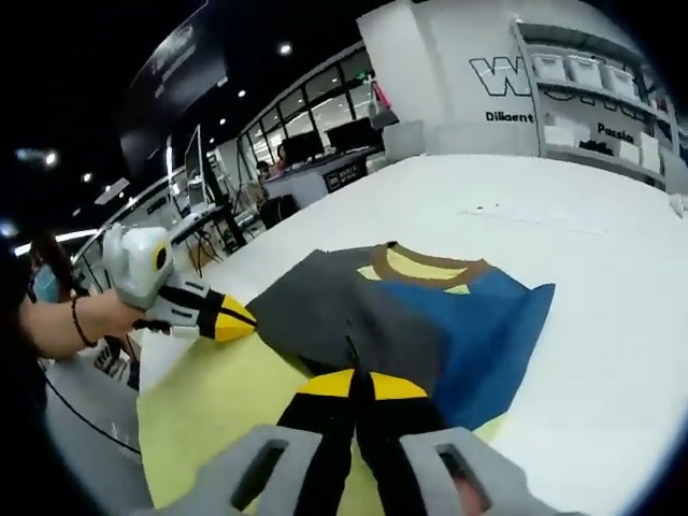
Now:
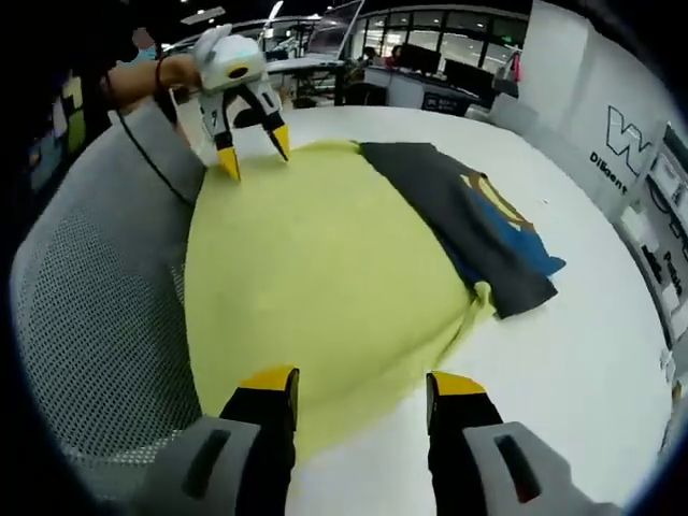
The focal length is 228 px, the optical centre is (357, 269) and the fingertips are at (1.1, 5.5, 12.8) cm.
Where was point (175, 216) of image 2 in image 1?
[135, 474]
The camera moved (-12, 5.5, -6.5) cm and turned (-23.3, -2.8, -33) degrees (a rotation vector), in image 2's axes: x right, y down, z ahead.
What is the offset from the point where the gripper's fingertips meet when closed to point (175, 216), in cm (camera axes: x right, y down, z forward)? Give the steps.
In image 1: (135, 474)
Lens distortion: too large to triangulate
Depth ≈ 19.3 cm
Right of the camera ≈ -20.8 cm
Down from the camera ≈ -6.0 cm
From the fingertips = (right, down, depth) − fingertips = (-20.8, -6.0, 19.3) − (1.1, 5.5, 12.8) = (-21.9, -11.5, 6.5) cm
Between the fingers? no
